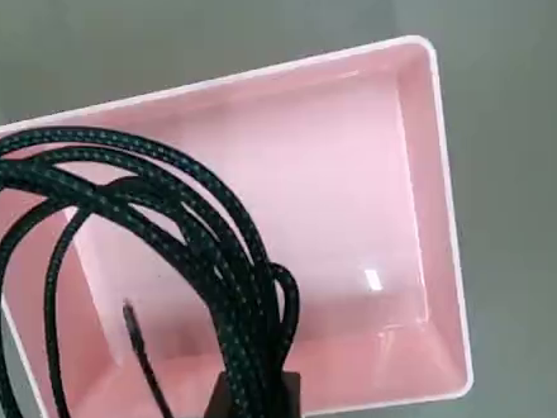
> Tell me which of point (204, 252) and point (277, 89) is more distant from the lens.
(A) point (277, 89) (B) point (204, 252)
A
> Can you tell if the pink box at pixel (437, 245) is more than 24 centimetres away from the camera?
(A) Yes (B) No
A
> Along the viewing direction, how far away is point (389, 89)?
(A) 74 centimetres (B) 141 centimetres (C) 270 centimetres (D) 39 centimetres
D
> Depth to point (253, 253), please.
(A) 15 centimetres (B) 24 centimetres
A
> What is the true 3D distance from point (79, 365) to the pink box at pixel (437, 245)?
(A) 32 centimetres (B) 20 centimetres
A
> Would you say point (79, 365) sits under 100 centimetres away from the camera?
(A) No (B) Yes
B
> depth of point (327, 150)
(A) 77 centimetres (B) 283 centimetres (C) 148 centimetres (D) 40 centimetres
D
